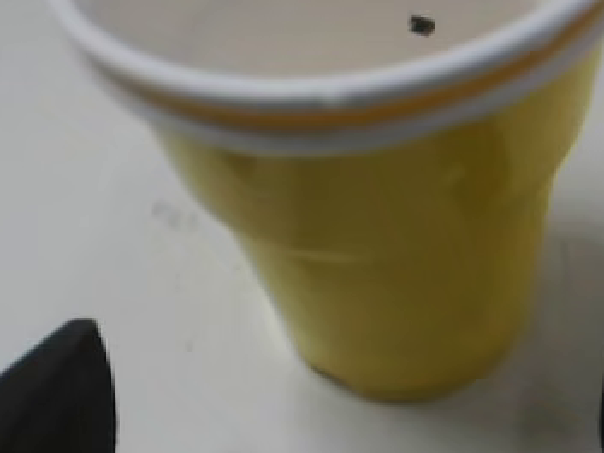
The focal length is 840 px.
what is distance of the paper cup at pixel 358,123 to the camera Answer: Approx. 79 millimeters.
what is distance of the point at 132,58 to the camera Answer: Approx. 85 millimeters.
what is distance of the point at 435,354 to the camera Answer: Approx. 129 millimeters.
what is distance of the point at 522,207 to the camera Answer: Approx. 106 millimeters.
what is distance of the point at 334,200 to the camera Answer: Approx. 90 millimeters.
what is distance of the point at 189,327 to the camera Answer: Approx. 162 millimeters.
